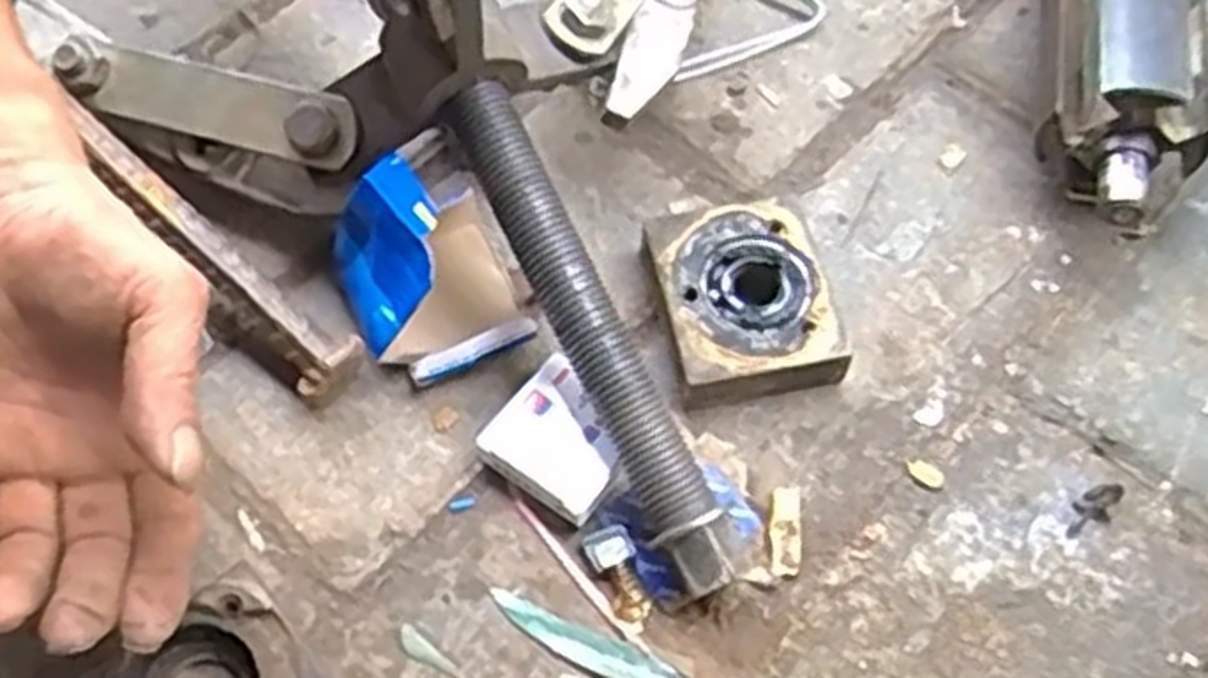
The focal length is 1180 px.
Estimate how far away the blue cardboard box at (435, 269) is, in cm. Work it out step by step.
Endpoints: (373, 165), (466, 368)
Real size ≈ 9.0 cm
Size in pixels = √((466 - 373)² + (368 - 165)²) = 223 px
Distance = focal length × real size / size in pixels = 1180 × 9.0 / 223 = 47.6 cm
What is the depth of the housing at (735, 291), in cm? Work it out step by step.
Endpoints: (725, 204), (776, 393)
Real size ≈ 8.1 cm
Size in pixels = √((776 - 725)² + (393 - 204)²) = 196 px
Distance = focal length × real size / size in pixels = 1180 × 8.1 / 196 = 48.8 cm
